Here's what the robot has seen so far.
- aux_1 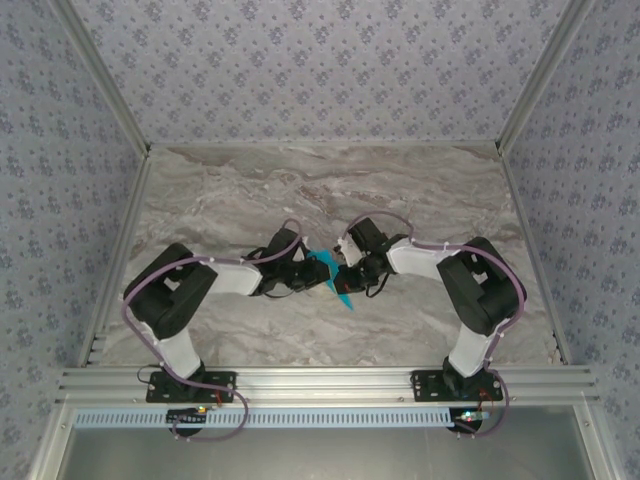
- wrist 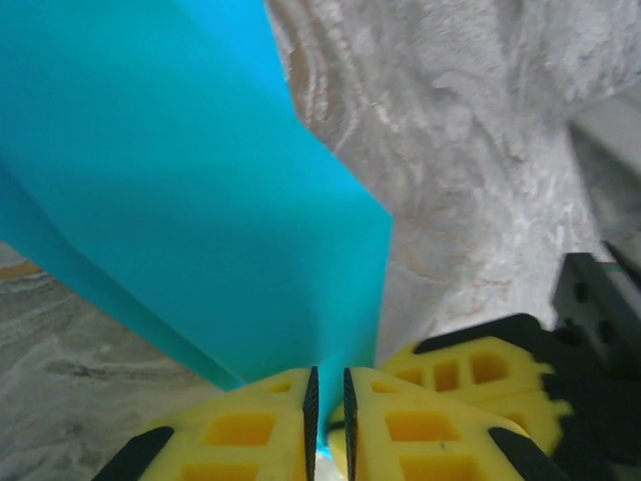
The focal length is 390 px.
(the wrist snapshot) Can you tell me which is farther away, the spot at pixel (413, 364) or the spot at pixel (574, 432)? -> The spot at pixel (413, 364).
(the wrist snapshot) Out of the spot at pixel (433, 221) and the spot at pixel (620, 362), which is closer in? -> The spot at pixel (620, 362).
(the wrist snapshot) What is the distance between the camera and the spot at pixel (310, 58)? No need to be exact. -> 4 in.
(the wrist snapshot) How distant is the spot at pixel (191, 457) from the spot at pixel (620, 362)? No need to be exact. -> 4 in.
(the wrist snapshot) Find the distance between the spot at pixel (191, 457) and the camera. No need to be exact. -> 2 in.
